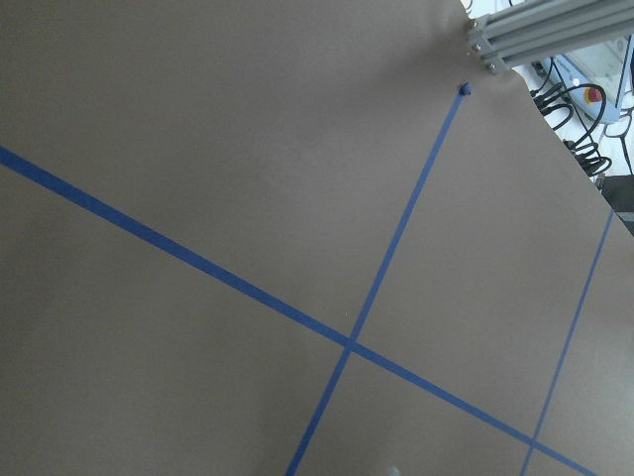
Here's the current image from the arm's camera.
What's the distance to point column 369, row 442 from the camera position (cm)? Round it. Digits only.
49

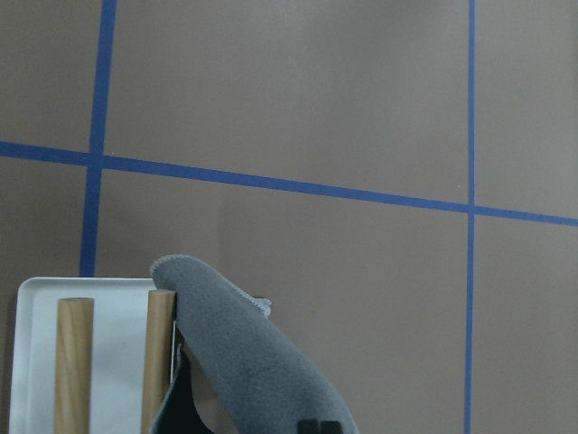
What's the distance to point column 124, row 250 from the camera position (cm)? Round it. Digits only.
32

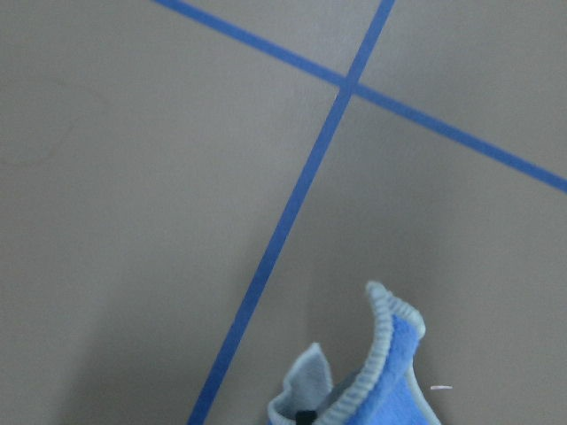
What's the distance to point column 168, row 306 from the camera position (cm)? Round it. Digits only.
28

